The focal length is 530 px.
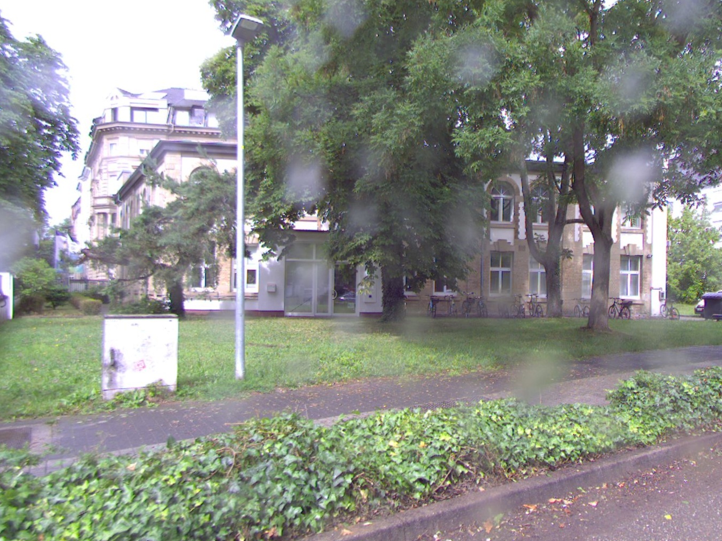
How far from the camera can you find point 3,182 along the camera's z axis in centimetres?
2535

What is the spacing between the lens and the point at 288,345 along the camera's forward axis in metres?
12.1

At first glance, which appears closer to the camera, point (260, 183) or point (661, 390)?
point (661, 390)

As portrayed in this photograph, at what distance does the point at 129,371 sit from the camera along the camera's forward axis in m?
6.58

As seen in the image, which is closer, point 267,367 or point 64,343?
point 267,367

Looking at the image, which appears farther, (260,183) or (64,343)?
(260,183)

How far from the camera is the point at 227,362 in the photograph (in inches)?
347

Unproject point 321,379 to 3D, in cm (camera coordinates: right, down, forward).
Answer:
(-56, 152, 775)

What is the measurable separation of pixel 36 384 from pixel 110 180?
51.8m

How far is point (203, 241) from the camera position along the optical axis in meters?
18.8

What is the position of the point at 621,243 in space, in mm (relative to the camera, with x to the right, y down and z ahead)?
(13792, -1382, 26678)

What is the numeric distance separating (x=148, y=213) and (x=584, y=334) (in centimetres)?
1543

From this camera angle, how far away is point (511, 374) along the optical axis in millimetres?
7950

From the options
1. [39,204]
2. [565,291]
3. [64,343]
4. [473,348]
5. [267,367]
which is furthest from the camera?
[39,204]

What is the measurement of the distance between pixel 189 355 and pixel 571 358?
709cm

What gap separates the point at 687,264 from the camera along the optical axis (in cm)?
3808

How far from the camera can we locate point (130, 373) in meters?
6.58

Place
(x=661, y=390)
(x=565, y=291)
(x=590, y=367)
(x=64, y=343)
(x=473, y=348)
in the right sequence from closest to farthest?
(x=661, y=390)
(x=590, y=367)
(x=473, y=348)
(x=64, y=343)
(x=565, y=291)

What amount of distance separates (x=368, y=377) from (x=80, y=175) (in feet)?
271

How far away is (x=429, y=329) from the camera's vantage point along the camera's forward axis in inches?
599

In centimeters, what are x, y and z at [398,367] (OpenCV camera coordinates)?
(61, 149, 841)

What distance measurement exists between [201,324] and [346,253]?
17.5ft

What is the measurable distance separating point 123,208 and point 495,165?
38.3 metres
